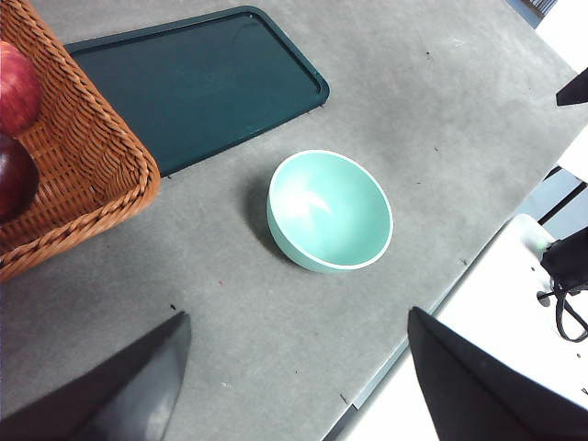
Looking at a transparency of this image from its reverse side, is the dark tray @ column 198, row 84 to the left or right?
right
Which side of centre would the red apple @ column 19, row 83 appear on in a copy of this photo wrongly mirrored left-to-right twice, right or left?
left
